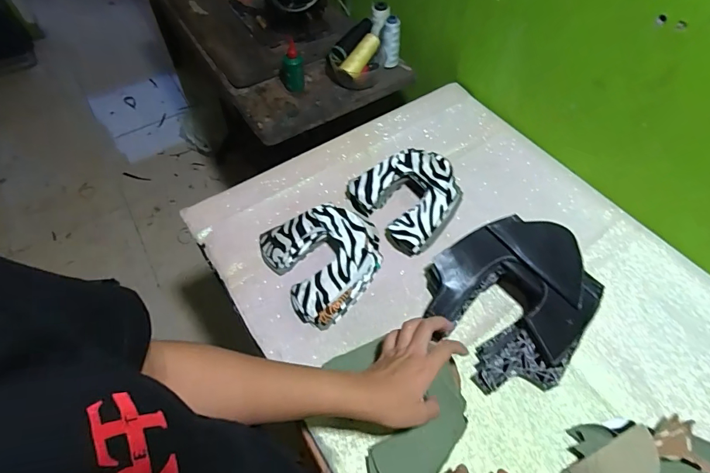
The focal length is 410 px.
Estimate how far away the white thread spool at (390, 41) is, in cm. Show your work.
Edges: (391, 14), (388, 68)
Real size ≈ 11.9 cm
Size in pixels = √((391 - 388)² + (68 - 14)²) = 54 px
Depth = focal length × real size / size in pixels = 410 × 11.9 / 54 = 90.4 cm
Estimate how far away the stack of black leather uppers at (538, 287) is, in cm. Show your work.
Edges: (427, 287), (603, 287)
Real size ≈ 23.0 cm
Size in pixels = 603 - 427 = 176 px
Depth = focal length × real size / size in pixels = 410 × 23.0 / 176 = 53.6 cm
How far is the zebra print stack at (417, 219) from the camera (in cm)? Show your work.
Edges: (352, 178), (427, 248)
Real size ≈ 17.0 cm
Size in pixels = √((427 - 352)² + (248 - 178)²) = 103 px
Depth = focal length × real size / size in pixels = 410 × 17.0 / 103 = 67.7 cm
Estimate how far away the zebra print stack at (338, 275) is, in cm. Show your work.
Edges: (276, 226), (335, 322)
Real size ≈ 17.2 cm
Size in pixels = √((335 - 276)² + (322 - 226)²) = 113 px
Depth = focal length × real size / size in pixels = 410 × 17.2 / 113 = 62.4 cm
